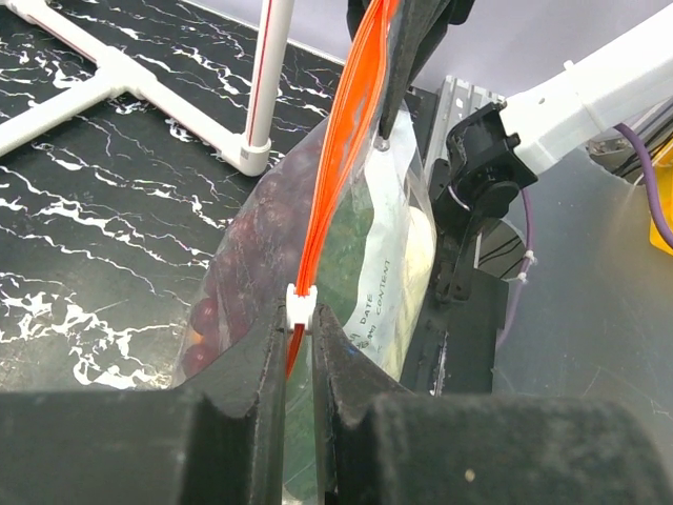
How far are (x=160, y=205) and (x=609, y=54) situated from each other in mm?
431

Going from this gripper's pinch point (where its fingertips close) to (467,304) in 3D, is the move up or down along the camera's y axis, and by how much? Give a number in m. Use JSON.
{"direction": "down", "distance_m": 0.038}

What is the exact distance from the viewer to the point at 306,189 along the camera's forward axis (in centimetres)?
21.6

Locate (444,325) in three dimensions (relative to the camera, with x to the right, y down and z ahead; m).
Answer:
(0.112, 0.077, 0.486)

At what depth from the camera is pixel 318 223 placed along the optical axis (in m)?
0.15

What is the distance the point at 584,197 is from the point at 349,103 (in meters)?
0.60

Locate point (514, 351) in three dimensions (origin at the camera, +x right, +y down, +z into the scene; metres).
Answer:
(0.187, 0.105, 0.490)

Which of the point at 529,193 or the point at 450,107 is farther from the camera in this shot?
the point at 450,107

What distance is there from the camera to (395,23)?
0.19 meters

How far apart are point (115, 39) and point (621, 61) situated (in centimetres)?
57.1

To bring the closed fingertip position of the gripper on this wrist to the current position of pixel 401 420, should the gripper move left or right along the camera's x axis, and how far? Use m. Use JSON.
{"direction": "right", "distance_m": 0.017}

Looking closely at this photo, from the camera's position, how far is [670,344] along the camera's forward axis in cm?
55.7

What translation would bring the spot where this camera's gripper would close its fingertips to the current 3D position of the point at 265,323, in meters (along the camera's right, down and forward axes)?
(-0.006, 0.000, -0.030)

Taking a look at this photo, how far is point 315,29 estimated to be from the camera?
69.6 cm

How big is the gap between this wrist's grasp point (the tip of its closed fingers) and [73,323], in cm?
31.8

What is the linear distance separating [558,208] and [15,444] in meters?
0.69

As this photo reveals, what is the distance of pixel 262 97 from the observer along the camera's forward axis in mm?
428

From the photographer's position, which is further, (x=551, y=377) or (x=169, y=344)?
(x=551, y=377)

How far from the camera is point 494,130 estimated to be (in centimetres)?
43.5

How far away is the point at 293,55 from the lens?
661mm

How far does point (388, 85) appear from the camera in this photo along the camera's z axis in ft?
0.64

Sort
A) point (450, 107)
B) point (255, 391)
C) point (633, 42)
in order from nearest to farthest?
point (255, 391), point (633, 42), point (450, 107)

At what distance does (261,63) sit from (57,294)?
27.4 cm

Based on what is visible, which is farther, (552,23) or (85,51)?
(552,23)

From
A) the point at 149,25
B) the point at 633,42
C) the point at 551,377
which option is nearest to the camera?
the point at 633,42

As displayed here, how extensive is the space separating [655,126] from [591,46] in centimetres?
14.5

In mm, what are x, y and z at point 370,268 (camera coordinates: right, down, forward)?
(14, 7, 188)
